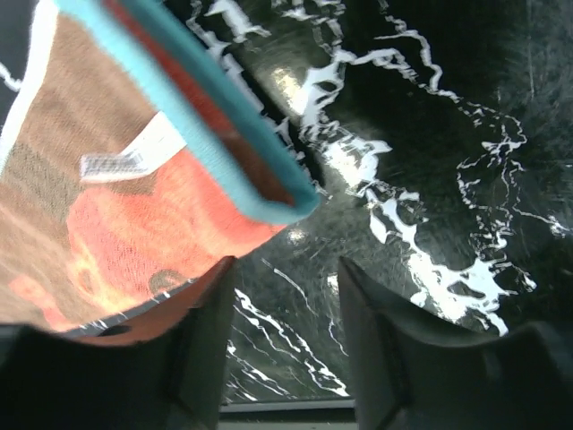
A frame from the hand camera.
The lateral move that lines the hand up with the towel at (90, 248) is 13.0 centimeters to the left.
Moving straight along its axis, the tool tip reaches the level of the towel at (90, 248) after 5.3 centimeters.
